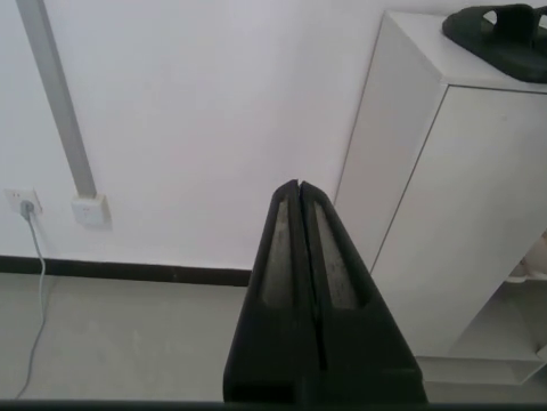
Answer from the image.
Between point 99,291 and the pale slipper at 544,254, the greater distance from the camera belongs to point 99,291.
